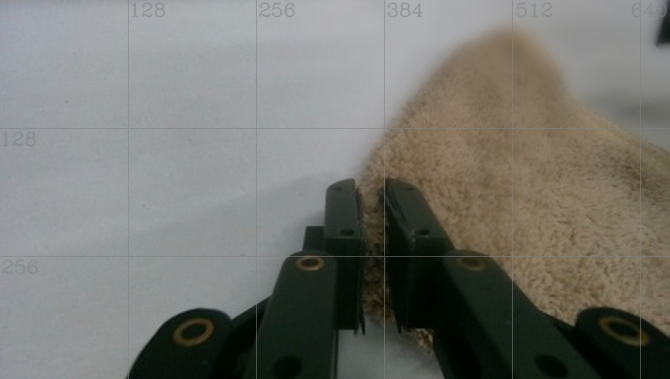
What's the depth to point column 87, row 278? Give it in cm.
8.9 centimetres

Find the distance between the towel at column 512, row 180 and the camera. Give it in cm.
11.8 centimetres

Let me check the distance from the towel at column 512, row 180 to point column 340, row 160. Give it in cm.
6.0 centimetres

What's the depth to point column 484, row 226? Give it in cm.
10.5 centimetres

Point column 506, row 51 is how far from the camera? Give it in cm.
14.0 centimetres

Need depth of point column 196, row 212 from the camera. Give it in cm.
10.4 centimetres

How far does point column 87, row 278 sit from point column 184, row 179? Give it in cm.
3.7 centimetres

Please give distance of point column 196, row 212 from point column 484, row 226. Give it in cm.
8.8 centimetres

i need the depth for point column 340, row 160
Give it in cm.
12.5 centimetres

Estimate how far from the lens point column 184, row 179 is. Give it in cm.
10.7 centimetres

